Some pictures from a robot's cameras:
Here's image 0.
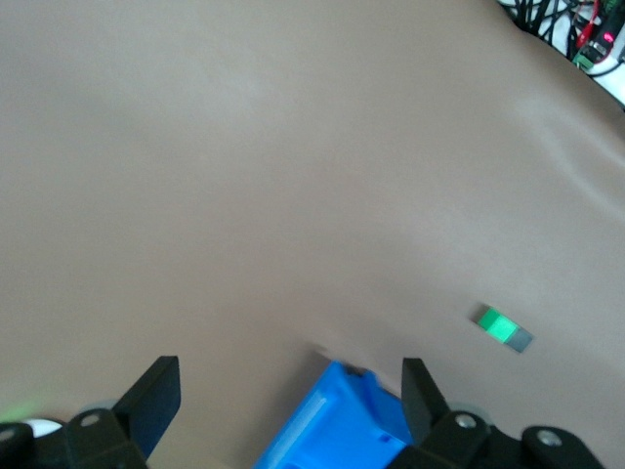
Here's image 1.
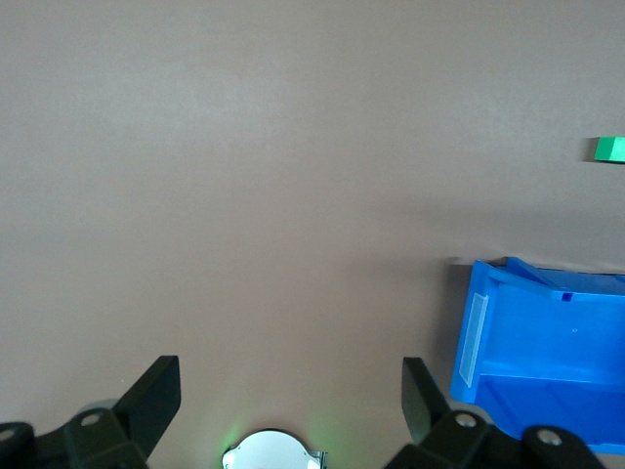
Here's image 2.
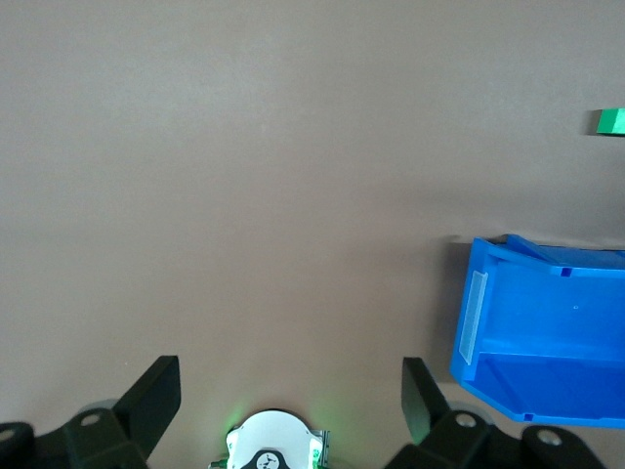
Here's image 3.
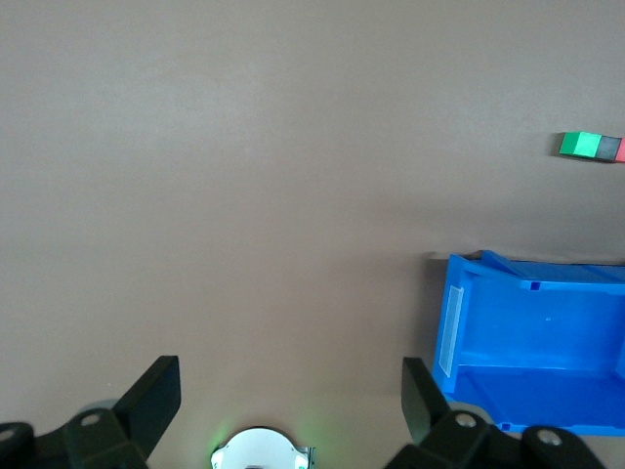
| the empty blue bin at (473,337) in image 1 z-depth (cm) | 59 |
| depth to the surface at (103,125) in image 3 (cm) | 58 |
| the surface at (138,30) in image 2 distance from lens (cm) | 54 |
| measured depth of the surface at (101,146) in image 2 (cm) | 59 |
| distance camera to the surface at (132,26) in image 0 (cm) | 51 |
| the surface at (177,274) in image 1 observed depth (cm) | 63 |
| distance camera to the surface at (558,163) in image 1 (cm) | 56 |
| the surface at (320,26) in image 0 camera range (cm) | 51 |
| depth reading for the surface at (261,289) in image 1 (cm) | 63 |
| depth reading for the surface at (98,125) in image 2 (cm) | 58 |
